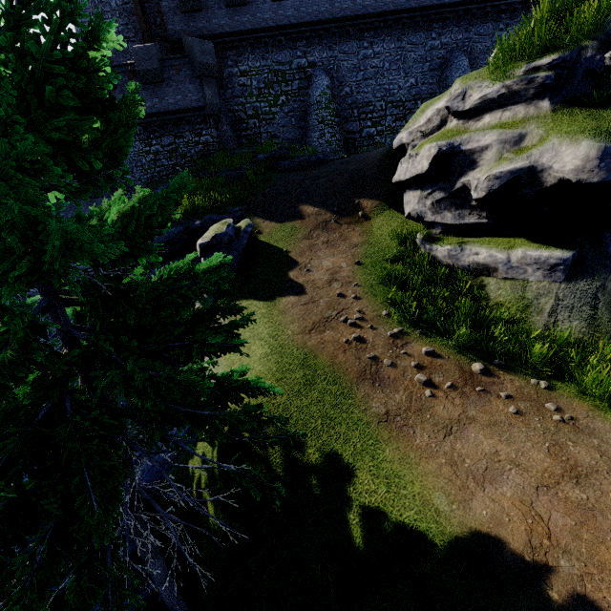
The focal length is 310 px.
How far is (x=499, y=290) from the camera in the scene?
9.51m

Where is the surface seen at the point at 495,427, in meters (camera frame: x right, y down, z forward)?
(4.05, 2.60, 6.52)

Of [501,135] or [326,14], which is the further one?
[326,14]

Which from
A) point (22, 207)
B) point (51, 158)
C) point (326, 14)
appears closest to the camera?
point (22, 207)

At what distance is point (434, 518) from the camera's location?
5.12 m

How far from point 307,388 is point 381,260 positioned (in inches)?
234

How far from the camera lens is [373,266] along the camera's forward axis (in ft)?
38.9

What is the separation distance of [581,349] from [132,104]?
1079 centimetres

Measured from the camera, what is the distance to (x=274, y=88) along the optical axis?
22734 mm

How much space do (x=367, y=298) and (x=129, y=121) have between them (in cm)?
817

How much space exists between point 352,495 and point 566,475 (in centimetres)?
382

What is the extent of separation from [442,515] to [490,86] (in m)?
10.8

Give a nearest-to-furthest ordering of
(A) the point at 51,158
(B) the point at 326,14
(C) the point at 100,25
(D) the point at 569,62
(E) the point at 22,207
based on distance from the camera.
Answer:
(E) the point at 22,207 < (C) the point at 100,25 < (A) the point at 51,158 < (D) the point at 569,62 < (B) the point at 326,14

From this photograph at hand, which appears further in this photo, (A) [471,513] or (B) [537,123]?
(B) [537,123]

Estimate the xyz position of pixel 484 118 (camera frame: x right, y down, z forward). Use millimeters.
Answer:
(5319, -5546, 9078)

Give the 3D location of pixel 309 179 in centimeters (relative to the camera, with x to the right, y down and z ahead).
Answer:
(25, -723, 1759)

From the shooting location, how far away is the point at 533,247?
8773mm

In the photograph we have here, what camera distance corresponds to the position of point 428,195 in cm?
1066

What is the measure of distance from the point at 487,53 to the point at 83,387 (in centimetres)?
3194

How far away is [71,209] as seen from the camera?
16.3 metres

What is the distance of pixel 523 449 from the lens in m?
6.02

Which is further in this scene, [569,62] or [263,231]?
[263,231]

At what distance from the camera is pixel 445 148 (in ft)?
30.5
